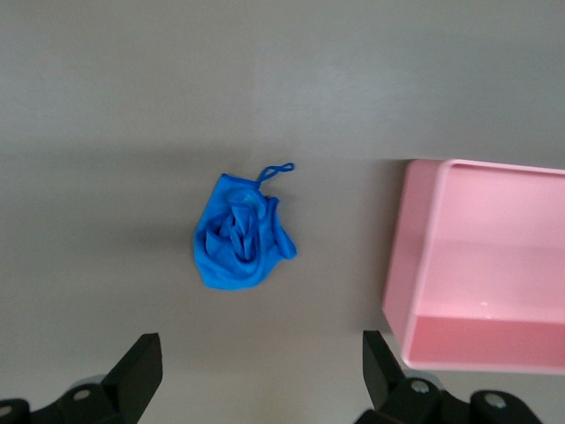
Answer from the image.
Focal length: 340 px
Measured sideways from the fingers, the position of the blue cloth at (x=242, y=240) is 1.5 in left.
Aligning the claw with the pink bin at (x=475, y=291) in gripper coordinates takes 11.2 in right and 3.5 in down.
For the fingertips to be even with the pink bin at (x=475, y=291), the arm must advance 12.1 in.
